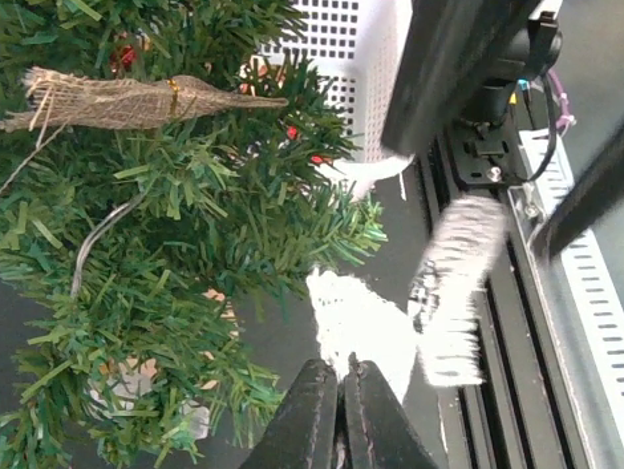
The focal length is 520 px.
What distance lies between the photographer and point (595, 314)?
1.423 ft

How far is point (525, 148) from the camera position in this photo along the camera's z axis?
0.528 metres

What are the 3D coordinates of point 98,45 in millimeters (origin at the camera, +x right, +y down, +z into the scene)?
(-61, -54, 148)

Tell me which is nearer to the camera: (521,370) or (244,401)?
(244,401)

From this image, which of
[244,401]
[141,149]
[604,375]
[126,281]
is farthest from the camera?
[604,375]

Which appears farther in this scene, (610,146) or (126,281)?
(126,281)

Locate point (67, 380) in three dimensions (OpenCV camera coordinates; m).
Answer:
(-0.095, 0.056, 0.209)

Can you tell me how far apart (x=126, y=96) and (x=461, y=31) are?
0.087 metres

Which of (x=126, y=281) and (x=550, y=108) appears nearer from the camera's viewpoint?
(x=126, y=281)

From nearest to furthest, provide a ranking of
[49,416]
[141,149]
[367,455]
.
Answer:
[367,455] → [141,149] → [49,416]

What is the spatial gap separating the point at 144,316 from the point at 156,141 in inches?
2.52

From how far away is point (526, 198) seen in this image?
19.45 inches

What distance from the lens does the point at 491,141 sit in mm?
516

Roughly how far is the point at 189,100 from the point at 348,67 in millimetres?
428

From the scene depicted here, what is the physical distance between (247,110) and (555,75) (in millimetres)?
510

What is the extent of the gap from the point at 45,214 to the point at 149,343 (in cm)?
5.8

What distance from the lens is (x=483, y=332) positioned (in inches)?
16.97

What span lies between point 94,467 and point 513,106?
0.513m

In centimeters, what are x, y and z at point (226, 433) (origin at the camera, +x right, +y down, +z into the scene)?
(-6.2, 14.4, 38.8)

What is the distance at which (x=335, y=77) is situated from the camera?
1.770ft

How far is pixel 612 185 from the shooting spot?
3.56 inches

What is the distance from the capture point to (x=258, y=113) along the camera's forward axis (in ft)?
0.683

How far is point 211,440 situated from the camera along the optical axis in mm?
387
